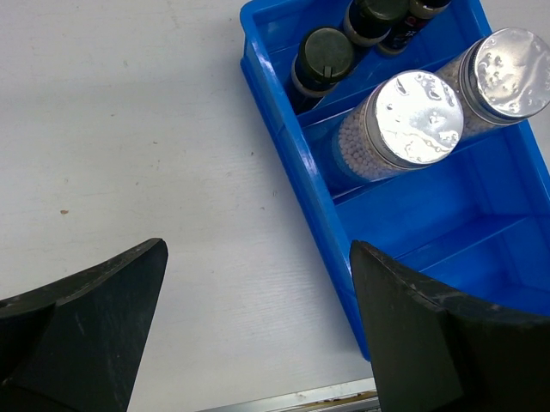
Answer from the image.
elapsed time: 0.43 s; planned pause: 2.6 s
Which is closest to the camera between the dark jar at (325, 55) and the silver-lidded jar at (416, 117)?

the silver-lidded jar

In this picture, how far from the camera is the spot at (338, 21)?

approximately 30.3 centimetres

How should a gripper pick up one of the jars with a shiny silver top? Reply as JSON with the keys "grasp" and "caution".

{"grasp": "close the jaws around opposite sides of the jar", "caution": "lift it straight up and avoid knocking the neighbouring containers"}

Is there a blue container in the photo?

Yes, there is a blue container in the photo.

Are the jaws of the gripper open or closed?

The jaws are open.

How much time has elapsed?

The elapsed time is 0.43 s.

From this vantage point, how far off is the spot at (284, 142)?

approximately 30.8 centimetres

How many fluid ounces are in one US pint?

16 fluid ounces

